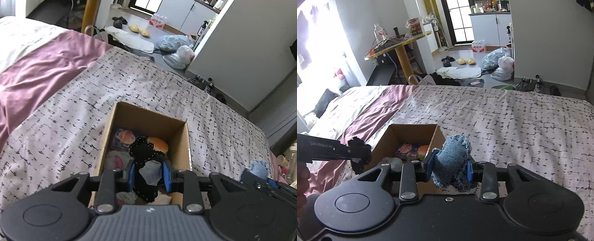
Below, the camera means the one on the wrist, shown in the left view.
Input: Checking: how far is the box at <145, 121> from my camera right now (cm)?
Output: 31.7 centimetres
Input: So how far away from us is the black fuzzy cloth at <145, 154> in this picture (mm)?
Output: 142 millimetres
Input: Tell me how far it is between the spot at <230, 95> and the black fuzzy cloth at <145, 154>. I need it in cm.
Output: 168.0 centimetres
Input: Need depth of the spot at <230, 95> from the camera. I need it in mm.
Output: 1508 millimetres
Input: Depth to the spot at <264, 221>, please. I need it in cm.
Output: 3.8 centimetres
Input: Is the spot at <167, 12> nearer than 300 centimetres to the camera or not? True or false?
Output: true
